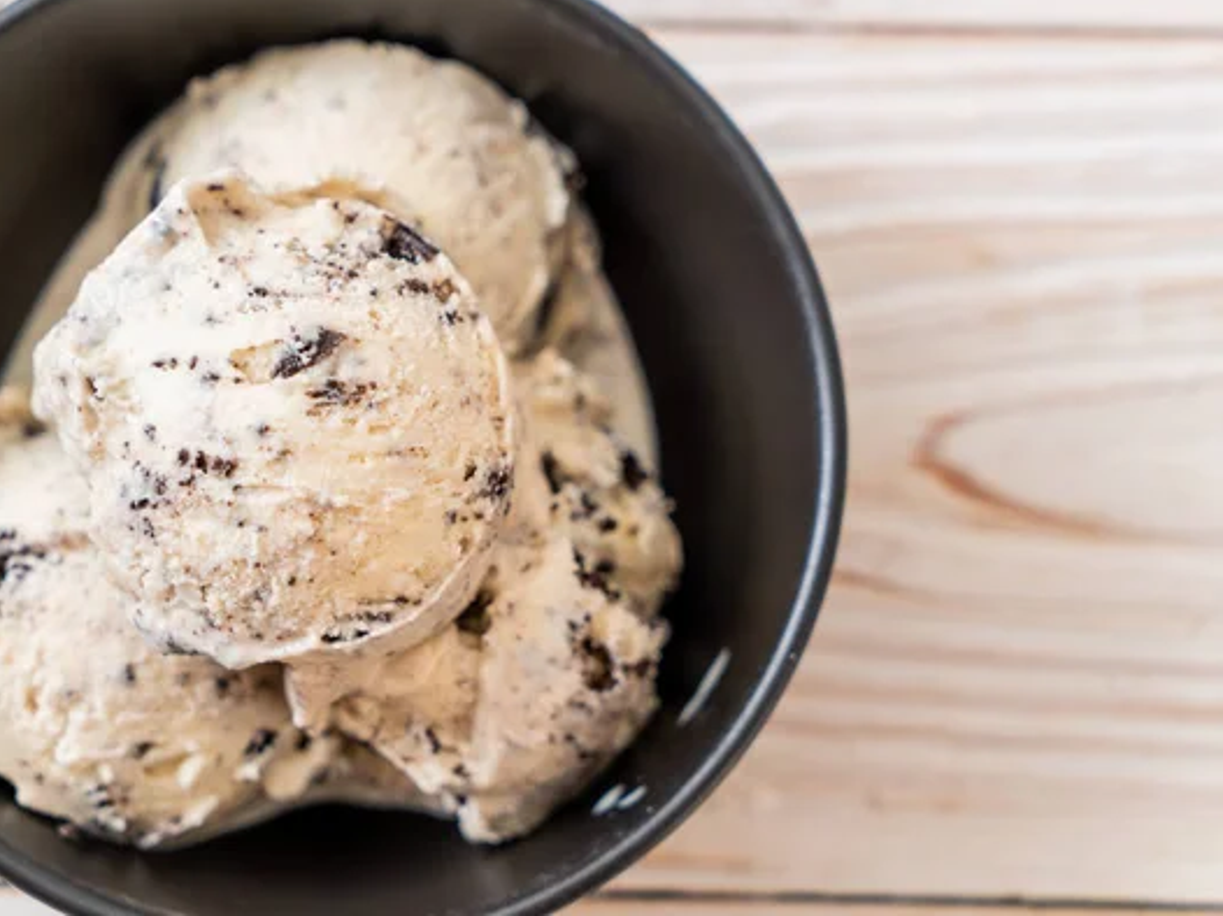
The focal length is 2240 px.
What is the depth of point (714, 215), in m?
0.280
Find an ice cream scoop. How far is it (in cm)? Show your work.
Position in the image: (282, 426)
Opposite edges: (161, 208), (412, 645)
Span in pixels = √((412 - 161)² + (645 - 208)²) = 504 px
Physical span ≈ 5.5 cm
Depth = focal length · physical span / span in pixels = 2240 · 5.5 / 504 = 24.4 cm
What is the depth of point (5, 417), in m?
0.285
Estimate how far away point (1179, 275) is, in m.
0.321
